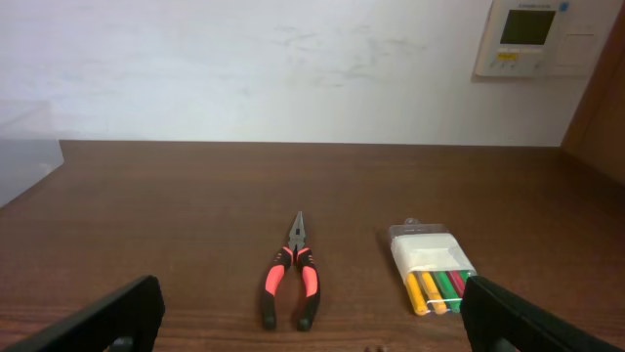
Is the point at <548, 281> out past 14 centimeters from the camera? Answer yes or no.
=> yes
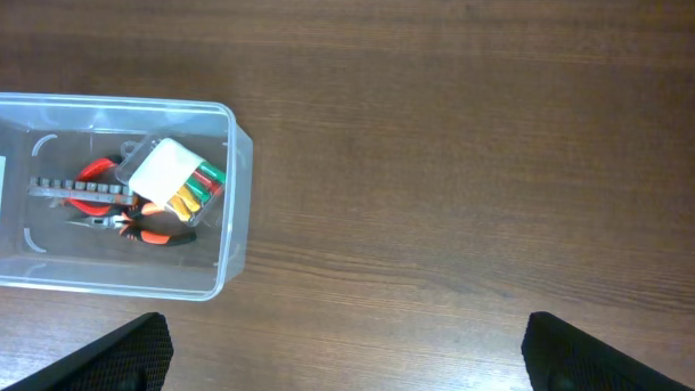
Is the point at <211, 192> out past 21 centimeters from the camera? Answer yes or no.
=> yes
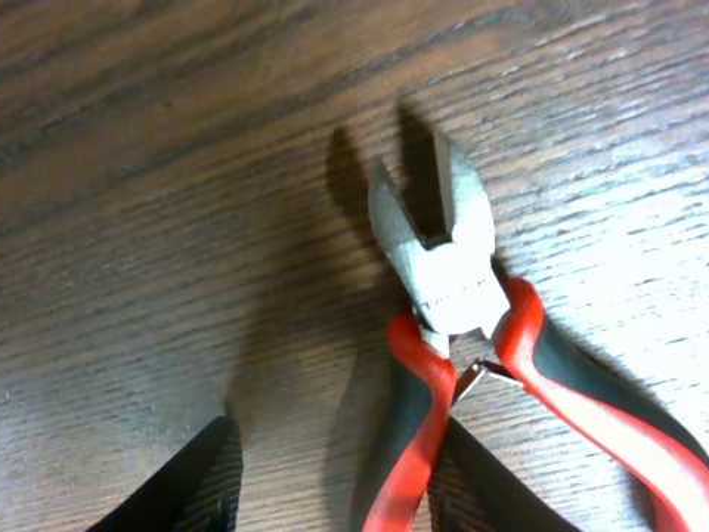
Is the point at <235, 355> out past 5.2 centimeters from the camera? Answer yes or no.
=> yes
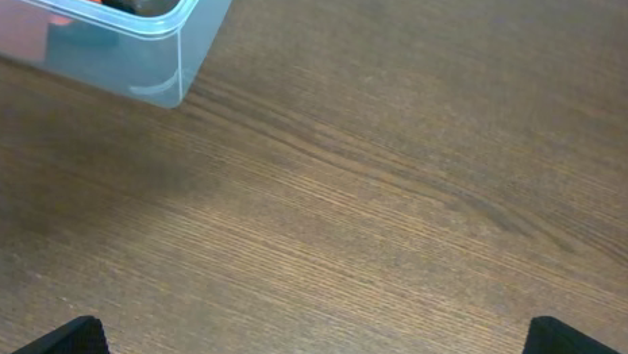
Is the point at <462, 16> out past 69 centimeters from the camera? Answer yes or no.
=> no
